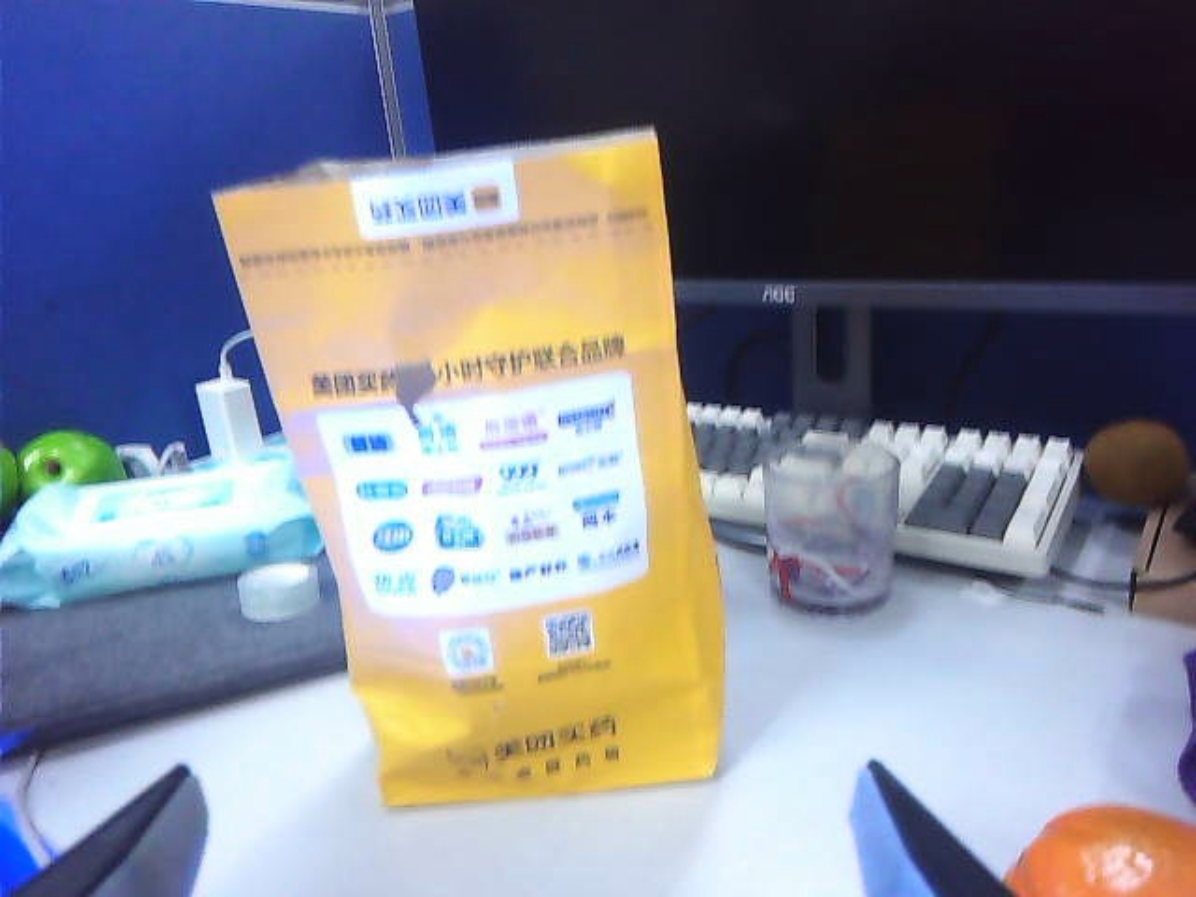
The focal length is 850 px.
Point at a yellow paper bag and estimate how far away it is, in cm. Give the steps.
Location: (505, 468)
Endpoints: (310, 501), (690, 446)
Size in the image = sqrt((690 - 310)^2 + (501 - 446)^2) = 384 px
True size ≈ 14.6 cm
Depth = focal length * true size / size in the image = 850 * 14.6 / 384 = 32.3 cm
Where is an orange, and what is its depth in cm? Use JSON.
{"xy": [1103, 851], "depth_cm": 24.4}
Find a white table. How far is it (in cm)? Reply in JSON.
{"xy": [879, 712], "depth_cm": 42.3}
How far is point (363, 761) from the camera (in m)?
0.419
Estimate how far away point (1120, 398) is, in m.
0.618
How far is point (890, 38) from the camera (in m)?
0.494
